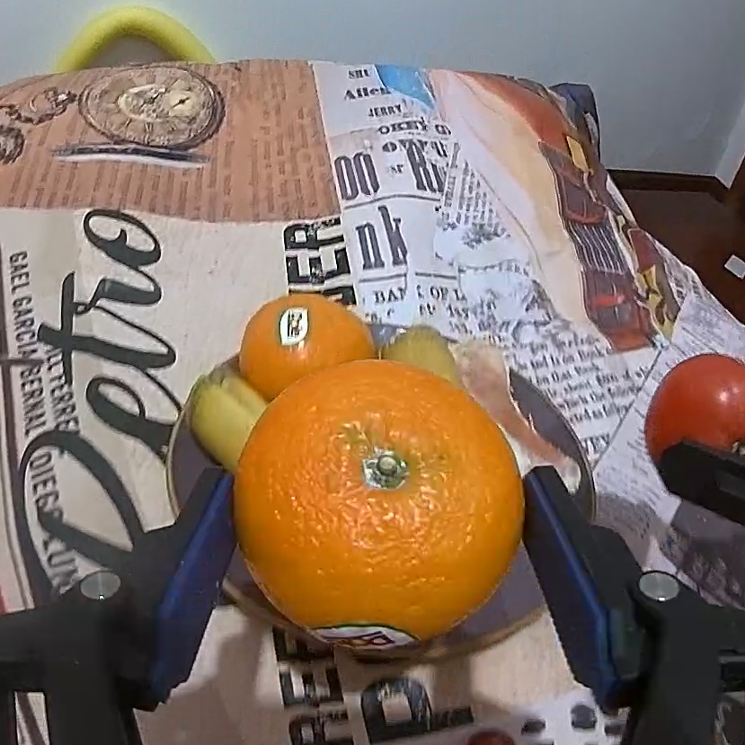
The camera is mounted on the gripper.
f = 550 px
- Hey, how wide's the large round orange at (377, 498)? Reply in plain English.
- The span of the large round orange at (377, 498) from edge to edge is 0.057 meters.
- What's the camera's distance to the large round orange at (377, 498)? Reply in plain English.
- The depth of the large round orange at (377, 498) is 0.095 meters.
